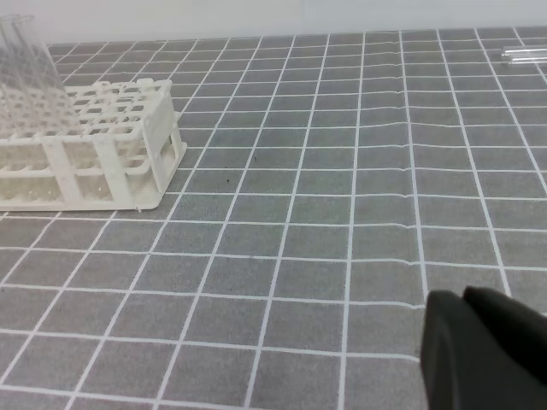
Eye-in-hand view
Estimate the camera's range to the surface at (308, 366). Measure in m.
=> roughly 0.277 m
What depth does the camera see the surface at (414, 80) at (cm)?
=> roughly 55.2 cm
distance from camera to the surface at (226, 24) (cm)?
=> roughly 72.4 cm
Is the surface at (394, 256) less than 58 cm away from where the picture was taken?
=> yep
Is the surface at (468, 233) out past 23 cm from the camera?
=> yep
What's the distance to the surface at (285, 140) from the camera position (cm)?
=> roughly 47.5 cm
